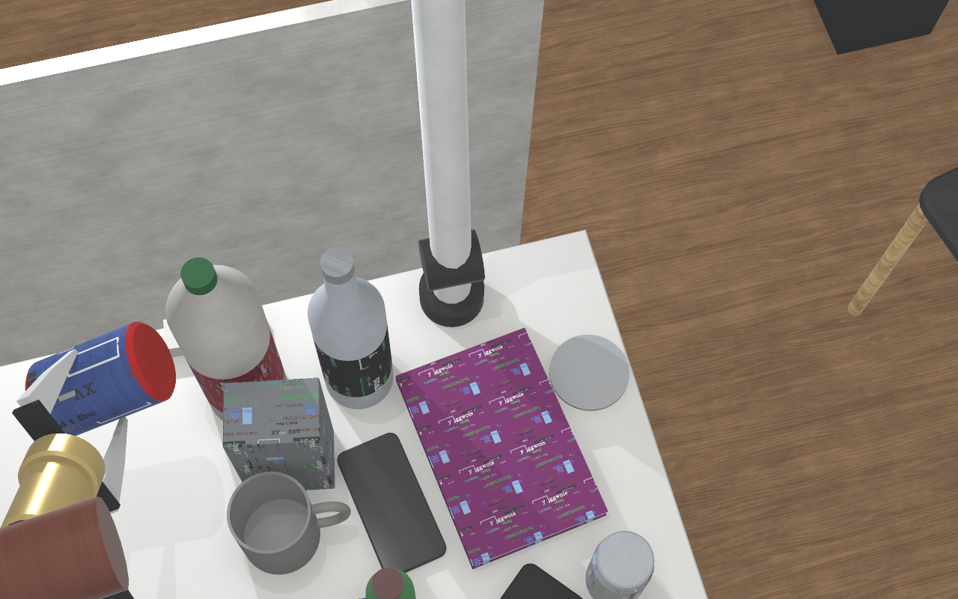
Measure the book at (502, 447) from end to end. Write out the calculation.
Physical size ≈ 22.6 cm
Edges: (463, 350), (540, 541)
Size in pixels = √((540 - 463)² + (541 - 350)²) = 206 px
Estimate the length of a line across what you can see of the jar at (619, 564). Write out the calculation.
Physical size ≈ 6.3 cm
Edges: (589, 564), (653, 564)
Size in pixels = 653 - 589 = 64 px
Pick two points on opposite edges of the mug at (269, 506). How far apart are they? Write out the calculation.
Physical size ≈ 10.5 cm
Edges: (242, 482), (316, 549)
Size in pixels = √((316 - 242)² + (549 - 482)²) = 100 px
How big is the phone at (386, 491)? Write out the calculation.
Physical size ≈ 14.5 cm
Edges: (365, 443), (418, 566)
Size in pixels = √((418 - 365)² + (566 - 443)²) = 134 px
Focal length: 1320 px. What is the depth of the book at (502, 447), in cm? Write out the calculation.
Depth = focal length · physical size / size in pixels = 1320 · 22.6 / 206 = 144.8 cm
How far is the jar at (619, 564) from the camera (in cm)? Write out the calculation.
Depth = focal length · physical size / size in pixels = 1320 · 6.3 / 64 = 129.9 cm
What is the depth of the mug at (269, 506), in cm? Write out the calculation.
Depth = focal length · physical size / size in pixels = 1320 · 10.5 / 100 = 138.6 cm
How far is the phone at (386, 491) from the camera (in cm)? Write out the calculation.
Depth = focal length · physical size / size in pixels = 1320 · 14.5 / 134 = 142.8 cm
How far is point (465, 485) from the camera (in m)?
1.40
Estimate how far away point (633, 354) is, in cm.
249.0
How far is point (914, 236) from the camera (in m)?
2.21
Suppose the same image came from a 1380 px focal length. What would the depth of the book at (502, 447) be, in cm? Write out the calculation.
Depth = focal length · physical size / size in pixels = 1380 · 22.6 / 206 = 151.4 cm
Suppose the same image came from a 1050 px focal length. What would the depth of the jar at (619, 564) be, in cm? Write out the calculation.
Depth = focal length · physical size / size in pixels = 1050 · 6.3 / 64 = 103.4 cm
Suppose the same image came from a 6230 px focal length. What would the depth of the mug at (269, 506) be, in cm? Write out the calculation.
Depth = focal length · physical size / size in pixels = 6230 · 10.5 / 100 = 654.1 cm
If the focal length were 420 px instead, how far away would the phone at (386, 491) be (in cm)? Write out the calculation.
Depth = focal length · physical size / size in pixels = 420 · 14.5 / 134 = 45.4 cm
